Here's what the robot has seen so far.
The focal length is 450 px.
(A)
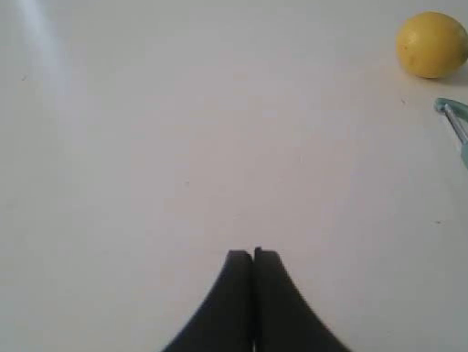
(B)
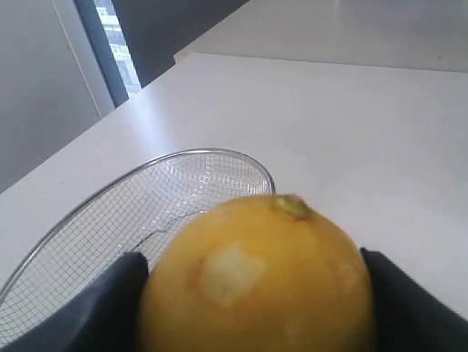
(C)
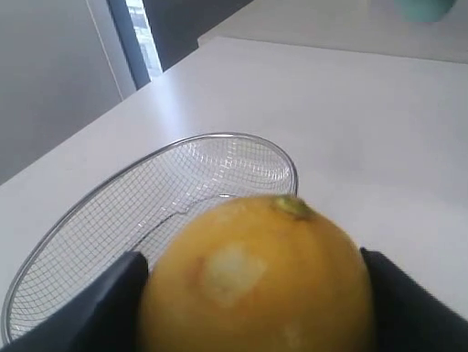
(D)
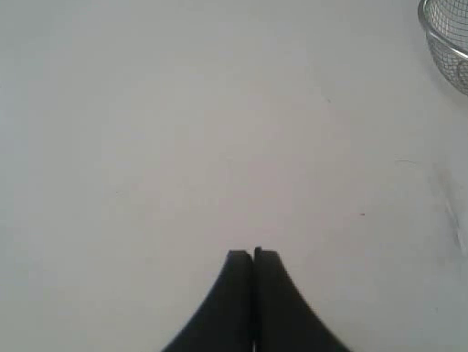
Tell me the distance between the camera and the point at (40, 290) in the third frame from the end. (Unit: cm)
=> 42.2 centimetres
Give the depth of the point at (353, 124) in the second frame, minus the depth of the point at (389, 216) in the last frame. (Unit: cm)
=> 31.2 centimetres
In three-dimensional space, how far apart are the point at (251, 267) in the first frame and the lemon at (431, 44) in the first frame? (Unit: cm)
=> 35.0 centimetres
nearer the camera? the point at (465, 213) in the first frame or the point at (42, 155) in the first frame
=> the point at (465, 213) in the first frame
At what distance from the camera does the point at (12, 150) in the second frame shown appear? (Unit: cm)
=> 103.2 centimetres
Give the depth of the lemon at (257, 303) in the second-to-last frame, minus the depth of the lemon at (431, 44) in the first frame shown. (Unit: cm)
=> -30.0 centimetres
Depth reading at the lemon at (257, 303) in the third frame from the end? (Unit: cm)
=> 8.5 centimetres
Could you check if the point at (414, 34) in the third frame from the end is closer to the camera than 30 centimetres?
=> no
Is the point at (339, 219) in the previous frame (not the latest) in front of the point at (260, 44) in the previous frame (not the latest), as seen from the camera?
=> yes
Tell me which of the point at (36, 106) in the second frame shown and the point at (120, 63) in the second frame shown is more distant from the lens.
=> the point at (120, 63) in the second frame shown
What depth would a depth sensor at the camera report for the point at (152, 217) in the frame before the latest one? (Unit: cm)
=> 49.1 centimetres
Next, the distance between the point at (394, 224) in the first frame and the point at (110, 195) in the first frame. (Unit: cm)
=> 19.4 centimetres
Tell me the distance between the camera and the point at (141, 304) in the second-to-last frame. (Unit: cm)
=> 10.9 centimetres
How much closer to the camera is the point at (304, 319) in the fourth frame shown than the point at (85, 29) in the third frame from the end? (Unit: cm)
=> 101.0 centimetres
